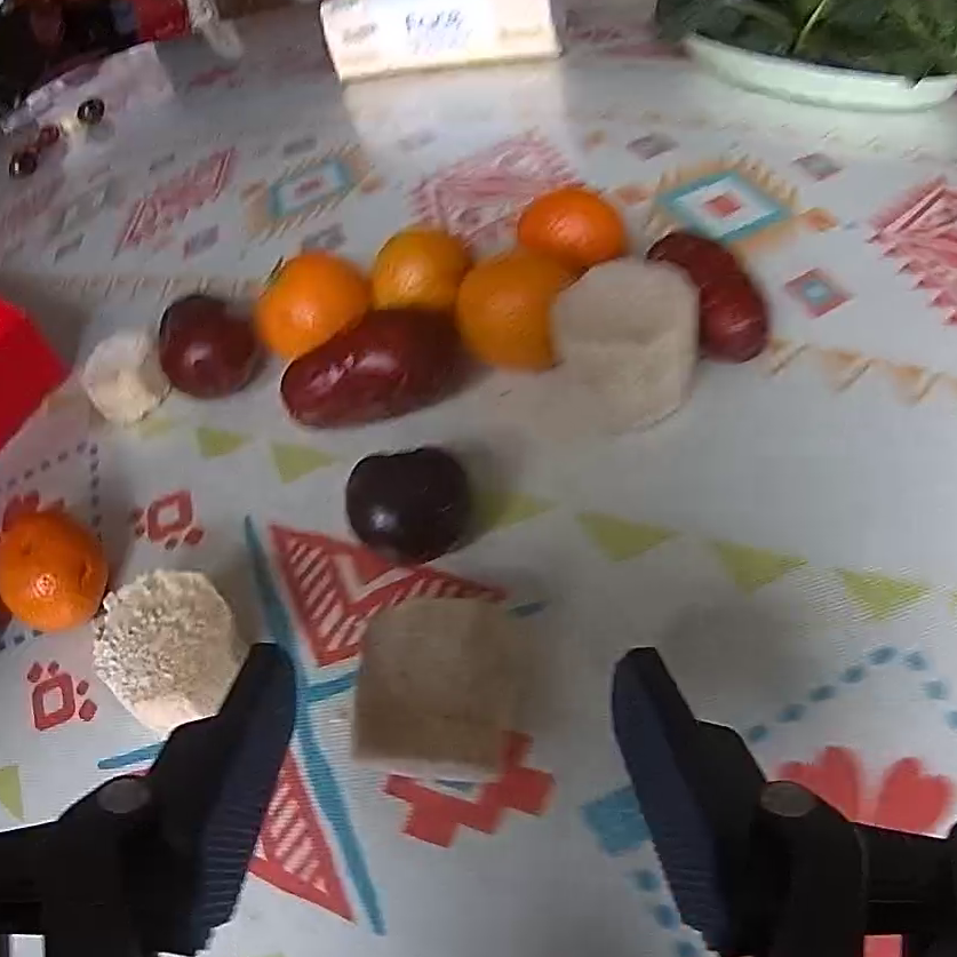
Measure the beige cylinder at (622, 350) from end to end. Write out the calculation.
Actual size ≈ 4.5 cm
Endpoints: (611, 434), (636, 256)
Size in the image = √((636 - 611)² + (434 - 256)²) = 180 px
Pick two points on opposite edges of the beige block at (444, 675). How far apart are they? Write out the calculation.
Actual size ≈ 3.2 cm
Endpoints: (438, 776), (450, 597)
Size in the image = √((450 - 438)² + (776 - 597)²) = 179 px
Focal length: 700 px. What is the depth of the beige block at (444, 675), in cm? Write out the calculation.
Depth = focal length · actual size / size in the image = 700 · 3.2 / 179 = 12.5 cm
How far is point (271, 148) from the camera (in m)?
0.344
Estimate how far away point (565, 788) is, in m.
0.123
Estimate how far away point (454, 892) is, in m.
0.114
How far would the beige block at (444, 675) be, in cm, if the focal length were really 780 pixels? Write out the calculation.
Depth = focal length · actual size / size in the image = 780 · 3.2 / 179 = 13.9 cm
